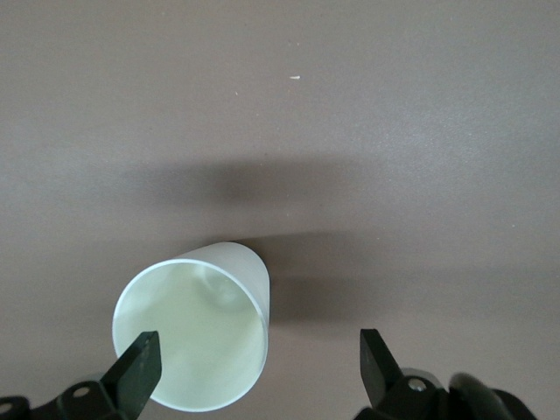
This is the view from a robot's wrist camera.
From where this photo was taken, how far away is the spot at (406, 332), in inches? 8.8 inches
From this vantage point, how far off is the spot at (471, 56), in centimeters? 19.7 centimeters
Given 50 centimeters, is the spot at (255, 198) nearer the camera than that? yes
